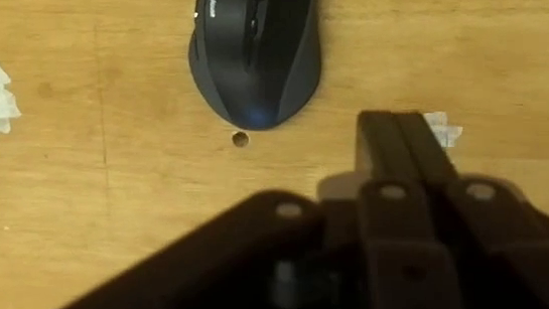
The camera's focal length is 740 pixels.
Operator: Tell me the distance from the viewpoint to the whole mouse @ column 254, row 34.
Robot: 0.366 m
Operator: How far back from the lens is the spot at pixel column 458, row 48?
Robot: 0.400 m
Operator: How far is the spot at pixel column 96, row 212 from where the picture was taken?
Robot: 0.453 m
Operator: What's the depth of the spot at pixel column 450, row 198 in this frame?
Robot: 0.130 m
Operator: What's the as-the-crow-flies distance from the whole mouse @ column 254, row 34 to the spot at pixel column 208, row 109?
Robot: 0.071 m
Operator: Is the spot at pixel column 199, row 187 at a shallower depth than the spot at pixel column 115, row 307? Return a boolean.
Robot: false
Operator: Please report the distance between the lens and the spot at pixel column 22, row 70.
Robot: 0.418 m
